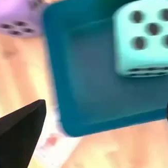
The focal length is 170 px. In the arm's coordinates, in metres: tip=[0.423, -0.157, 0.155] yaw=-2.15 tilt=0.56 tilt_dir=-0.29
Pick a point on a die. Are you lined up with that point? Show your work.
Die: pixel (151, 37)
Going straight down, the gripper lands at: (115, 107)
Gap right in the image ≈ 0.045 m
Gap up in the image ≈ 0.076 m
Image right, in the arm's axes = (cos(yaw), sin(yaw)) = (cos(-2.15), sin(-2.15)) = (-0.547, -0.837)
Image up, in the arm's axes = (-sin(yaw), cos(yaw)) = (0.837, -0.547)
Move = gap right · image right + gap up · image up = 0.045 · (-0.547, -0.837) + 0.076 · (0.837, -0.547) = (0.039, -0.079) m
New position = tip + move = (0.423, -0.157) + (0.039, -0.079) = (0.462, -0.236) m
Distance to move = √(0.039² + (-0.079)²) = 0.088 m
Lined up (within 0.02 m)? 0.088 ≥ 0.02, so no
